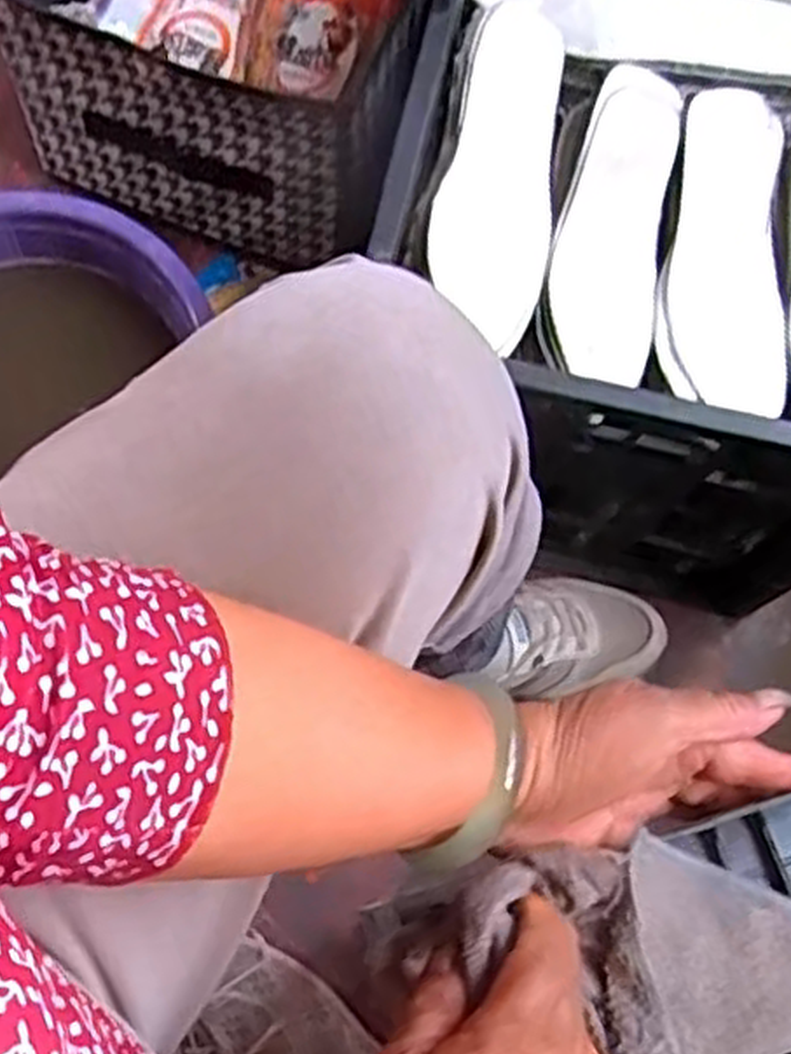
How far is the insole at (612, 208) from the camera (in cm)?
58.5
